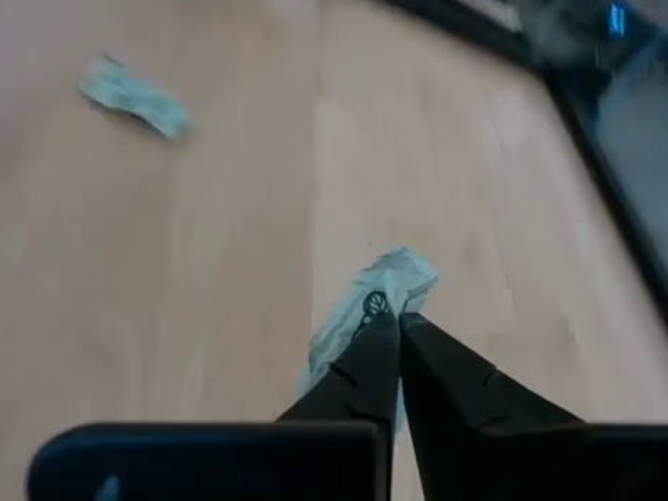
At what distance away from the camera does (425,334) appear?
0.090m

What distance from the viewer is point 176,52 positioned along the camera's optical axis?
0.290 metres

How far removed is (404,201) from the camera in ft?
0.991

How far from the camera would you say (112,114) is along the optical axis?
0.241 meters

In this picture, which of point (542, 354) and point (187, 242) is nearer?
point (187, 242)

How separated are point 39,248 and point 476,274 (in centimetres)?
23.7

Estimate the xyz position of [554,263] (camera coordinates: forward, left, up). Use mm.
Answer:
(336, -168, -10)

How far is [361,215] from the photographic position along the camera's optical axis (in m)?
0.277

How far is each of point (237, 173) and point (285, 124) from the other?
6.0 cm

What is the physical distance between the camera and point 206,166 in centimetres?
24.8

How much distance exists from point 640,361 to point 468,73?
1.036 feet

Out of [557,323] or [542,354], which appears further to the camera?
[557,323]

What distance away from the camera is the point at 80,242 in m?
0.195

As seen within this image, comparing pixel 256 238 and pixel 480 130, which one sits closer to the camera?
pixel 256 238

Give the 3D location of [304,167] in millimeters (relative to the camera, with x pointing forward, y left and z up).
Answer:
(279, 18, 51)

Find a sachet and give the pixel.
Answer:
(370, 309)

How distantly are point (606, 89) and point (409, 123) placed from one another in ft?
1.169

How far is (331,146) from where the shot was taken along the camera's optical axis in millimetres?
302
